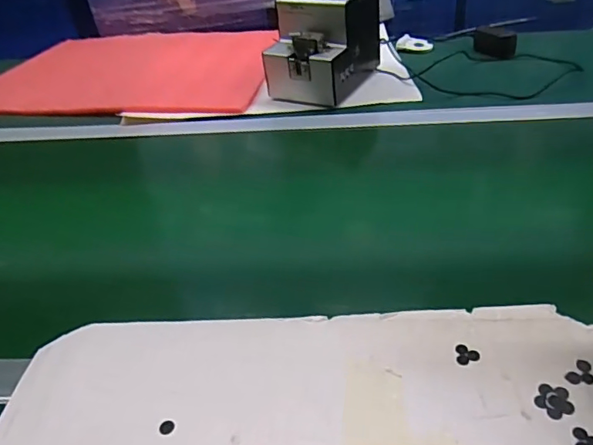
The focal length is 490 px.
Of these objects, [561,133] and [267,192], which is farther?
[267,192]

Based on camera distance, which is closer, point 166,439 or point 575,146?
point 166,439

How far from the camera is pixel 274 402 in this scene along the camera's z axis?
0.37m

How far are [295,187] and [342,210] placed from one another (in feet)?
0.46

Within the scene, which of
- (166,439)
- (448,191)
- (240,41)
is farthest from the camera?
(448,191)

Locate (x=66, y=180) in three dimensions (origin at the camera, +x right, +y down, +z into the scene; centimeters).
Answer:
(-64.0, -11.7, 142.5)

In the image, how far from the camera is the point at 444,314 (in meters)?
0.42

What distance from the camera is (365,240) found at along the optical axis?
53.19 inches

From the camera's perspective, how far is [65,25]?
2.00 m

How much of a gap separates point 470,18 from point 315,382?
990mm

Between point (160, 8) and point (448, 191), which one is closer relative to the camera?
point (160, 8)

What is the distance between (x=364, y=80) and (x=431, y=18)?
0.39 metres

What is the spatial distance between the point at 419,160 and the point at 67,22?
1.57 meters

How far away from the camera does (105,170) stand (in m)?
1.39

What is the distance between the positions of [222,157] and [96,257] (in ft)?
1.76

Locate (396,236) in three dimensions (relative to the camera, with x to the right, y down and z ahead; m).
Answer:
(0.275, 0.038, 1.339)

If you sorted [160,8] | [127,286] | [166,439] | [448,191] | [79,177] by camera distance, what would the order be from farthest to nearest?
[127,286], [79,177], [448,191], [160,8], [166,439]

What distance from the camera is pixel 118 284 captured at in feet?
5.09

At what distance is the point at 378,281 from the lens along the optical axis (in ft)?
4.51

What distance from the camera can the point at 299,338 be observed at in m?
0.41

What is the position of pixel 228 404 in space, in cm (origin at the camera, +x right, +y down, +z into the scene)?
(-5.0, 13.7, 37.6)

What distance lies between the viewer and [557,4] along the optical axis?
1.05 metres

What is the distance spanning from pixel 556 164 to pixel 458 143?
0.761ft
